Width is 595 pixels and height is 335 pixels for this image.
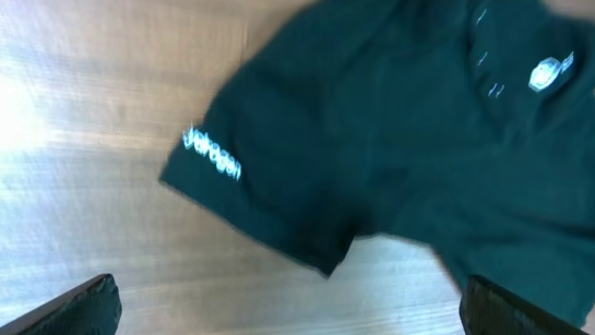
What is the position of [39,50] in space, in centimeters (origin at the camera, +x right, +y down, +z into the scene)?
(-14.9, -6.7, 20.0)

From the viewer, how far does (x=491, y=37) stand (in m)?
0.360

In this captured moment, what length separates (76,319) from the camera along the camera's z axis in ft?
0.251

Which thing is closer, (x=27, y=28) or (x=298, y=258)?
(x=27, y=28)

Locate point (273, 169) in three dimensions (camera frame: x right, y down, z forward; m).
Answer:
(-0.017, 0.002, 0.258)

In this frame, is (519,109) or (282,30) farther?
(519,109)

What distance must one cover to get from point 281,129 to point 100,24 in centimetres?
13.2

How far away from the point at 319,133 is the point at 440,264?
0.608 ft

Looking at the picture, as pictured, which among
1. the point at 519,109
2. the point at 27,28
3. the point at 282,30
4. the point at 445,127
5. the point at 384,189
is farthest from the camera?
the point at 519,109

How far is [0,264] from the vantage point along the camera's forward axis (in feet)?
0.640

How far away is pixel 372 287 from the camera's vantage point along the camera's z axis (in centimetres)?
30.9

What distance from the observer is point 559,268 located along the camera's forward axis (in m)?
0.423

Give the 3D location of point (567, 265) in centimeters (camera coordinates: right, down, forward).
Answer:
(32.7, 11.9, 42.9)

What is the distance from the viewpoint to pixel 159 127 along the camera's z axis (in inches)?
9.07

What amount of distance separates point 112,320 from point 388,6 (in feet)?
0.985

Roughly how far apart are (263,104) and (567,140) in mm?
388

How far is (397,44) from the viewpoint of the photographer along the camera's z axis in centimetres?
30.7

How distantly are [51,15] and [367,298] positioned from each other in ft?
1.002

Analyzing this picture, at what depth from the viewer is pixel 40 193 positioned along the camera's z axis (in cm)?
20.3

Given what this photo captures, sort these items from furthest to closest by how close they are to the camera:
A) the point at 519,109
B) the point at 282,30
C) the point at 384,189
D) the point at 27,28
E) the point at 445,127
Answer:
the point at 519,109, the point at 445,127, the point at 384,189, the point at 282,30, the point at 27,28

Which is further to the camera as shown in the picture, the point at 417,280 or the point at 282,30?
the point at 417,280

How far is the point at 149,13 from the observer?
0.225 meters

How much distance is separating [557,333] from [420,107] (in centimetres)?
28.1
